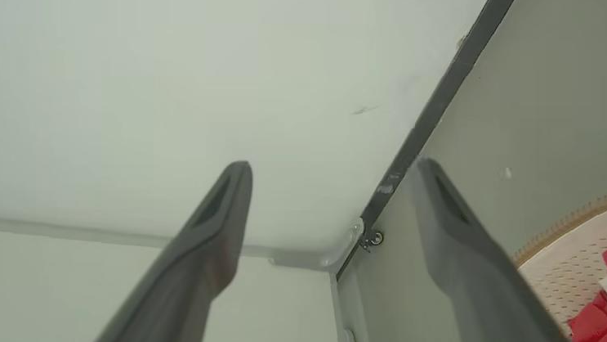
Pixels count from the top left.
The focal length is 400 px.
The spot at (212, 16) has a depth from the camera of 0.688 m.
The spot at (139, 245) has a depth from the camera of 1.035 m.
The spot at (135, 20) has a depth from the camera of 0.679 m.
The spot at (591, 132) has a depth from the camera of 0.519 m.
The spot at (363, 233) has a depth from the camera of 1.023 m.
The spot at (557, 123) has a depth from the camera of 0.574 m.
